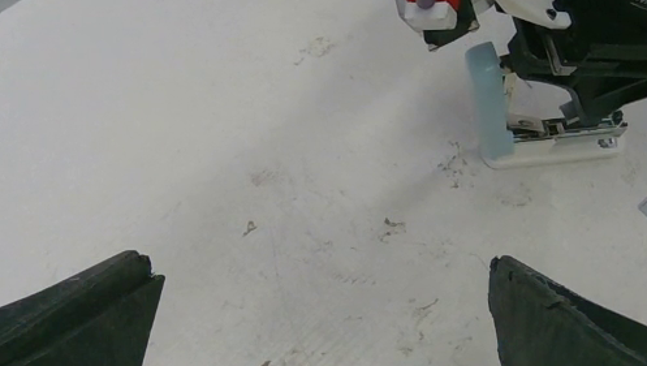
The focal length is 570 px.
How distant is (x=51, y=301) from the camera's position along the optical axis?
10.4cm

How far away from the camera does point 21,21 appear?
1.514 feet

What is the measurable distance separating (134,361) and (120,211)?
272 millimetres

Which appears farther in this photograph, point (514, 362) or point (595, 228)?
point (595, 228)

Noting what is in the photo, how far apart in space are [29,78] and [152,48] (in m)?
0.095

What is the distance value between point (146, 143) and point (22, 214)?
0.095m

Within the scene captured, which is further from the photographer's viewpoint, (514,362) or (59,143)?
(59,143)

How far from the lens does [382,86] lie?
0.435m

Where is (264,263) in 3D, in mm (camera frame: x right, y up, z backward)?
(-38, -53, -372)

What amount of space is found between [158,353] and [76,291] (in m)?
0.257

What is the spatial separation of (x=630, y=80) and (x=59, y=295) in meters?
0.310

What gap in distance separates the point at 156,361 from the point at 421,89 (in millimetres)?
269

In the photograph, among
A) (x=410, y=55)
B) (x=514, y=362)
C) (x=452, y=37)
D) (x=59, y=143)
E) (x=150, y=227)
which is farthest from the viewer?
(x=410, y=55)

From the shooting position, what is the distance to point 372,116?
0.424m

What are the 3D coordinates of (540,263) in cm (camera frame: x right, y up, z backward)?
(14.6, -5.4, -37.2)

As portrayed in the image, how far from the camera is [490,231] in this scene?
383mm

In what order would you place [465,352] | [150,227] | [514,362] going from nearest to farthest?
1. [514,362]
2. [465,352]
3. [150,227]

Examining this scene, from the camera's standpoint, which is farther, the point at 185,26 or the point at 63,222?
the point at 185,26

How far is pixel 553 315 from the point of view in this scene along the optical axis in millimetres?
100

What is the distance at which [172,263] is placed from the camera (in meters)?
0.372

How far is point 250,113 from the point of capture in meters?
0.424

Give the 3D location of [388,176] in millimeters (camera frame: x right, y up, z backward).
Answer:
(47, 4, -401)

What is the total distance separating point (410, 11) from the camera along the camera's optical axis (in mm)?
243
